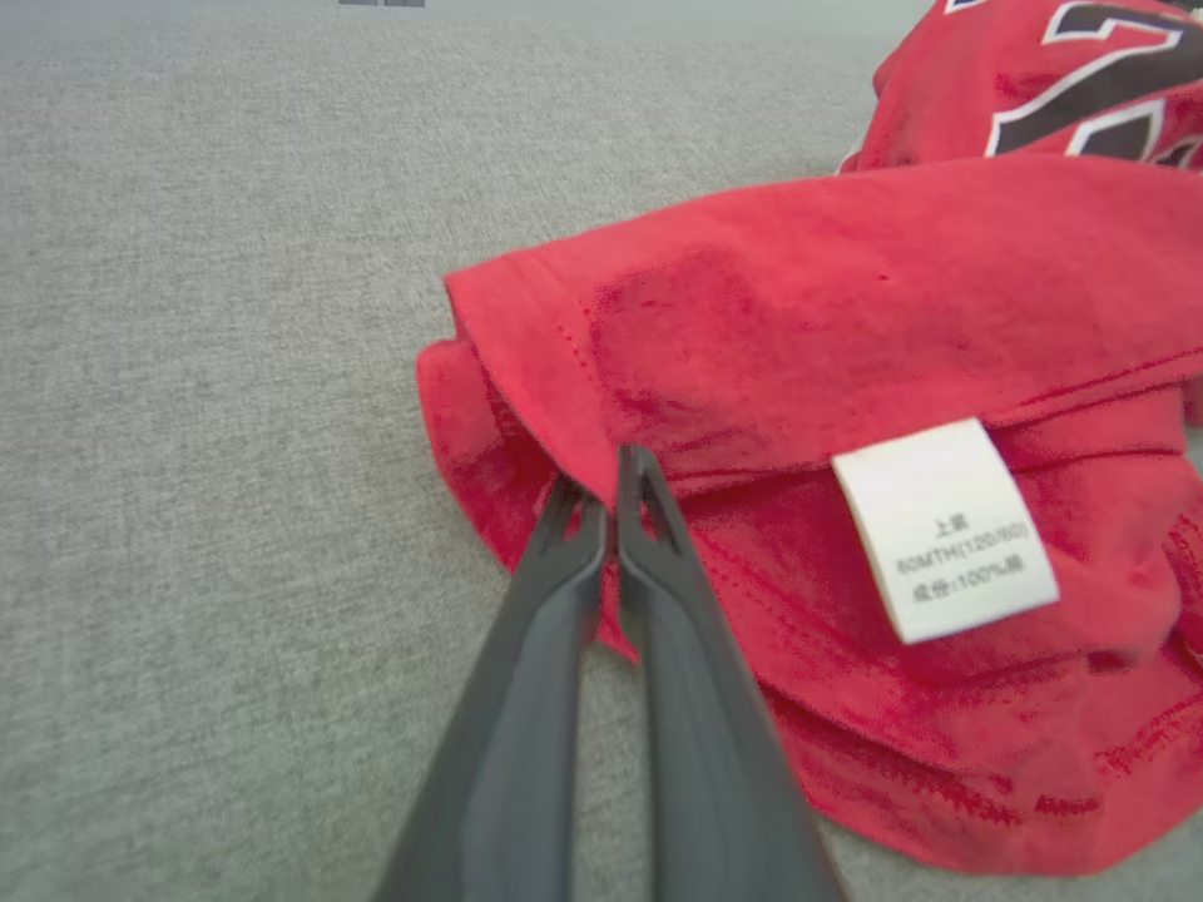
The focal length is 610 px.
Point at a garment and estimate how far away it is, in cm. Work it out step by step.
Position in the image: (919, 326)
Edges: (457, 272), (1195, 472)
Size in the image = √((1195 − 457)² + (472 − 272)²) = 765 px
True size ≈ 14.2 cm
Depth = focal length × true size / size in the image = 610 × 14.2 / 765 = 11.3 cm
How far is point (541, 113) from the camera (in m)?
0.225
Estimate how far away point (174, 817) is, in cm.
8.7
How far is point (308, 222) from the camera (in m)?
0.164
